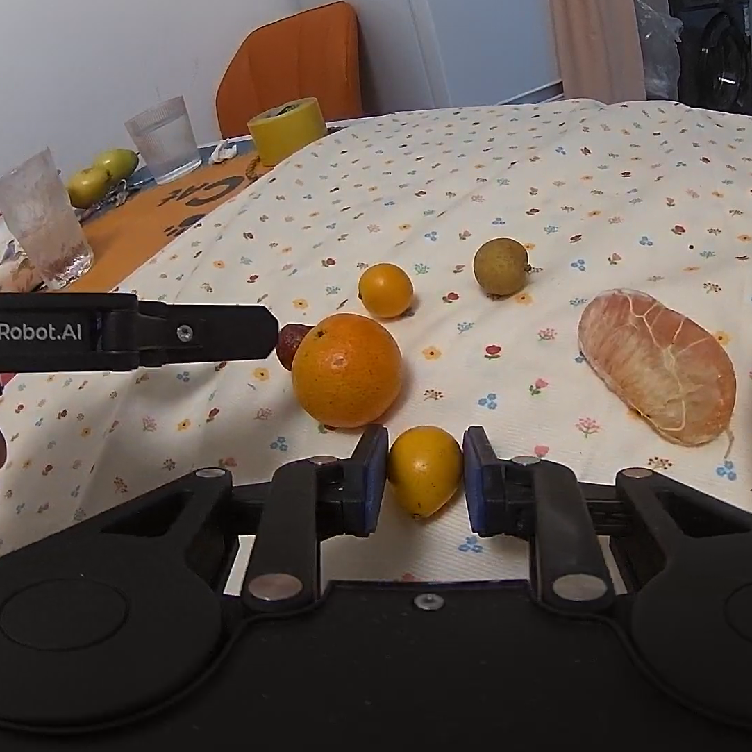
1. Work out the camera-relative left/right, up/down and forward/back move that takes the orange citrus fruit at (346, 374) to the spot where the peeled pomelo segment at (666, 368) is.
Right: 10.9 cm, then up: 0.3 cm, then back: 1.7 cm
2. Does the orange citrus fruit at (346, 374) exceed the width that fits between gripper fingers opened to 8 cm? Answer yes or no.
No
